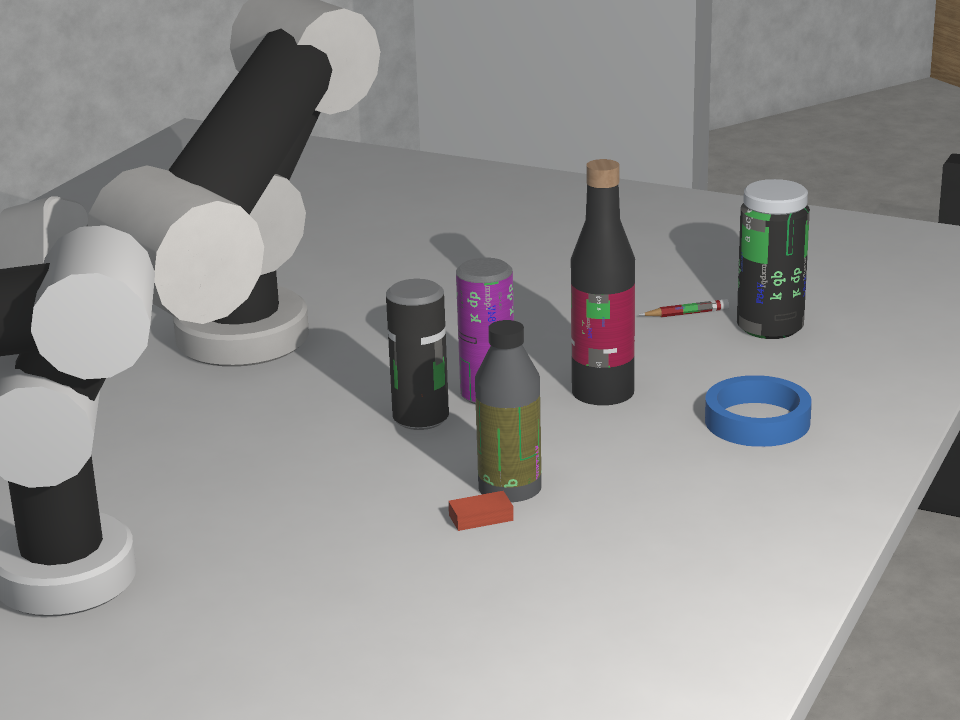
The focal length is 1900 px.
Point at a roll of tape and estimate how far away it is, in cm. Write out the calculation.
Pixel: (753, 426)
Edges: (705, 411), (810, 411)
Span in the image = 810 - 705 = 105 px
Actual span ~ 9.5 cm
Depth = focal length * actual span / span in the image = 1900 * 9.5 / 105 = 171.9 cm
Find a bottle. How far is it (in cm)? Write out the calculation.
Pixel: (602, 295)
Edges: (602, 159), (602, 405)
Span in the image = 405 - 159 = 246 px
Actual span ~ 23.7 cm
Depth = focal length * actual span / span in the image = 1900 * 23.7 / 246 = 183.0 cm
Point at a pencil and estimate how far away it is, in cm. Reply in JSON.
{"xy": [689, 308], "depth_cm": 197.8}
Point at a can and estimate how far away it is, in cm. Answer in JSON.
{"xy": [478, 310], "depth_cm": 176.3}
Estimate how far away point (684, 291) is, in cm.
203.6
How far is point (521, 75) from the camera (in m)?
3.60
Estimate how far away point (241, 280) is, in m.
1.57
